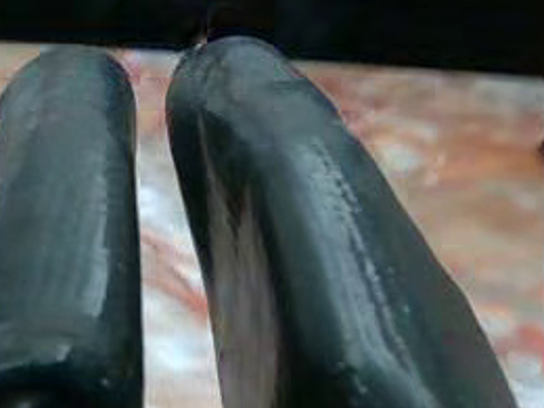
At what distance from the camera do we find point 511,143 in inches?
27.47

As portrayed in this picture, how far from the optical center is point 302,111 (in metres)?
0.08

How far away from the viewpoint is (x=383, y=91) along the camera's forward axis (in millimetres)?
803

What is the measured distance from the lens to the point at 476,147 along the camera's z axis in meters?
0.68

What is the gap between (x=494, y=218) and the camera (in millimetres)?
553

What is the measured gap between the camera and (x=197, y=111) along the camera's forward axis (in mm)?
86

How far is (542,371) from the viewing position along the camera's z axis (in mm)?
400
